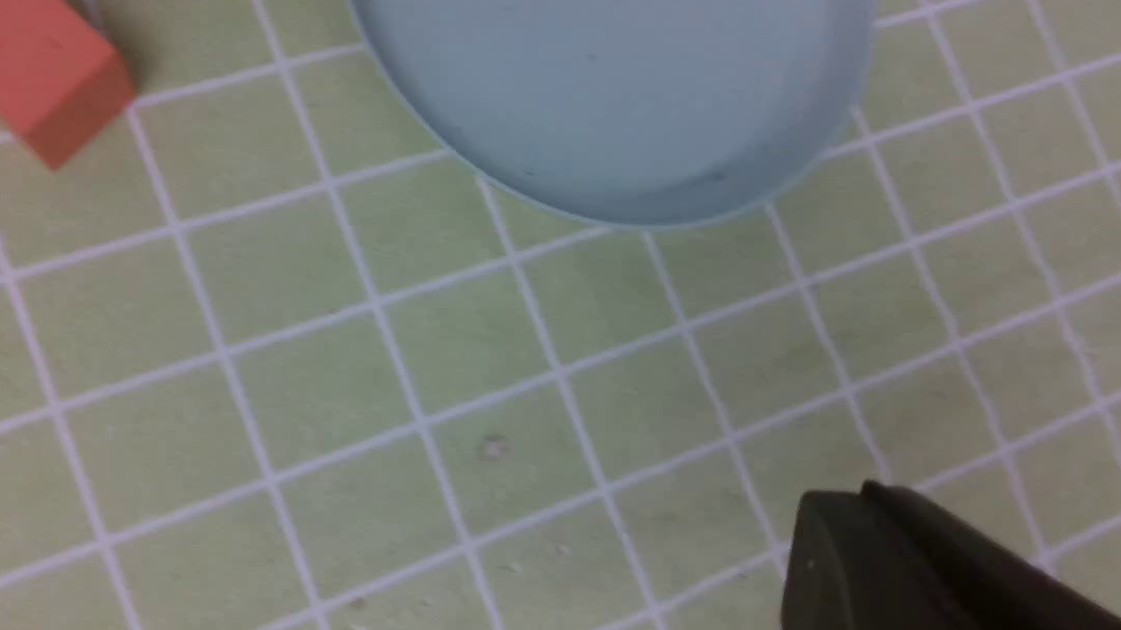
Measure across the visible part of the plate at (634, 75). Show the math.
Real size ≈ 15.8 cm
Edge pixels: (393, 85), (862, 85)
Size in pixels = 862 - 393 = 469 px
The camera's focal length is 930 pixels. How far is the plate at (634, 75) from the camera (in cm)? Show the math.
Distance from the camera = focal length · real size / size in pixels = 930 · 15.8 / 469 = 31.3 cm
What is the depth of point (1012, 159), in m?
0.350
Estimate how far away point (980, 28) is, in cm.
35.9
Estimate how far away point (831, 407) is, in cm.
31.3
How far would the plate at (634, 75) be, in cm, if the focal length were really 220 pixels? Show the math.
Distance from the camera = focal length · real size / size in pixels = 220 · 15.8 / 469 = 7.4 cm
